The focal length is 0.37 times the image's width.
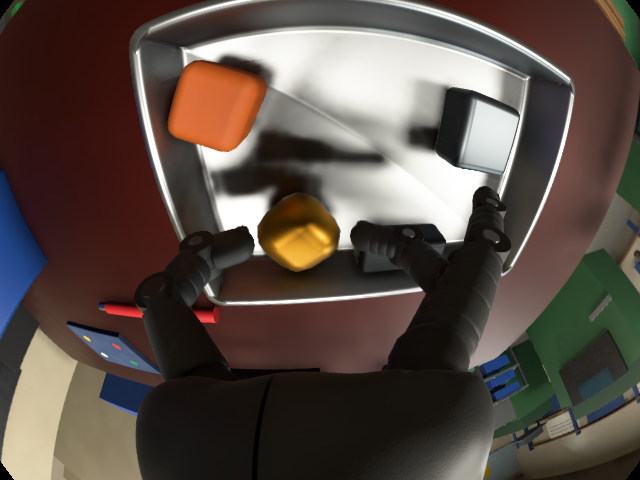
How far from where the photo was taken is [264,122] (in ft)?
0.407

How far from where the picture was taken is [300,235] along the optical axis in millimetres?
134

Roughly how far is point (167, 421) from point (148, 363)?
0.497 meters

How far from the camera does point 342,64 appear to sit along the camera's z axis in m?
0.106

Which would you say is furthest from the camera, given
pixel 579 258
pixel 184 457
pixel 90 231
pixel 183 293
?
pixel 579 258

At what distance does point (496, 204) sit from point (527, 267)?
285mm

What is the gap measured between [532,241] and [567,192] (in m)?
0.084

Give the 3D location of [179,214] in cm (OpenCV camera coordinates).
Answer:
(-7.6, -1.4, 11.0)

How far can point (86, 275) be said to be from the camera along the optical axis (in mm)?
197

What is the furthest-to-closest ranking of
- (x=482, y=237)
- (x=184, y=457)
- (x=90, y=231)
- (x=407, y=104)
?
(x=90, y=231) → (x=407, y=104) → (x=482, y=237) → (x=184, y=457)

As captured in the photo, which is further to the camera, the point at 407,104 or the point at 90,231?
the point at 90,231

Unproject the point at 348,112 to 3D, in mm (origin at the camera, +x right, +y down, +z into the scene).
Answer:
(17, -75, 124)

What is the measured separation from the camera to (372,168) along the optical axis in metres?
0.148

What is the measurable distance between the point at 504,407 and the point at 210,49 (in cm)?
495.1

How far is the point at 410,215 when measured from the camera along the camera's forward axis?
0.568 feet

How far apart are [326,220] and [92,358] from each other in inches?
33.17

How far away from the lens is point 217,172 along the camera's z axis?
0.140m

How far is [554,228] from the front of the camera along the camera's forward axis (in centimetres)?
20.7

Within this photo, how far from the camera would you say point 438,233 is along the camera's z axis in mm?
163

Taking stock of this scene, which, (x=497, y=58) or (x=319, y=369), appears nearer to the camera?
(x=497, y=58)

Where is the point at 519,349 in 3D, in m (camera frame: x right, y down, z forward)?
(4.380, 2.404, 3.418)

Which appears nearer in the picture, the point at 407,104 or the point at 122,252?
the point at 407,104

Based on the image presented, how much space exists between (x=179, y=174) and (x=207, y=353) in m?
0.095
